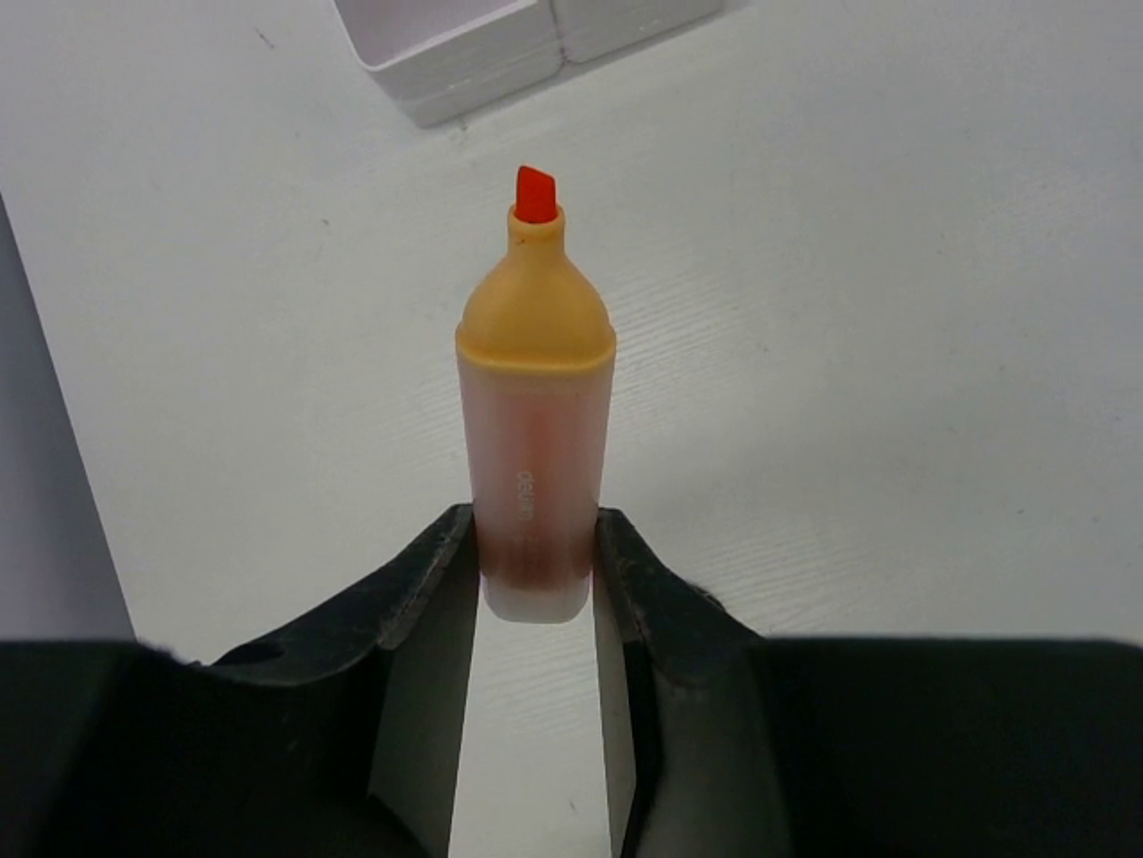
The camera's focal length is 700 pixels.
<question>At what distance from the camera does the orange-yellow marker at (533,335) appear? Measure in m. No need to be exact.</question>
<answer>0.10 m.</answer>
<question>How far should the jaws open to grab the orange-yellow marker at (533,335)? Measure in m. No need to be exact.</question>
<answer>0.02 m.</answer>
